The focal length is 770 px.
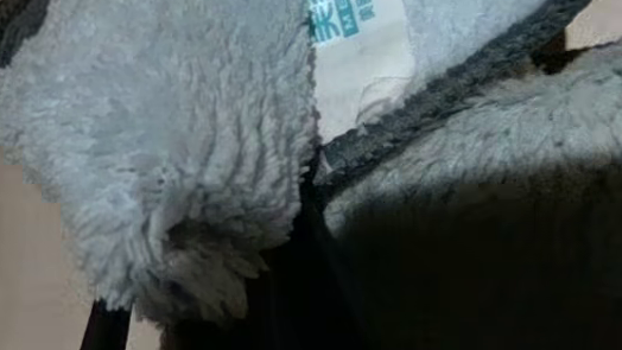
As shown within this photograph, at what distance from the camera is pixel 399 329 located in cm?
13.2

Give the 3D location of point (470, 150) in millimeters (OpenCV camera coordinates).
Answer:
(25, -4, 133)

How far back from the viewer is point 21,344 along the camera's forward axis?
16.1cm

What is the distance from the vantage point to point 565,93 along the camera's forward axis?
5.30 inches

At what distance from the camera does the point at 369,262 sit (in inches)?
5.24

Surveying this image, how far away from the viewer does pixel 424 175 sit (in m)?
0.134

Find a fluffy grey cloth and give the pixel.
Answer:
(196,103)

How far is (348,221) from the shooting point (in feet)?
0.440

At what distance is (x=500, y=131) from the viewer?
0.133m

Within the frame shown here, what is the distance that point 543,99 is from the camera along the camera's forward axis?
13.5cm
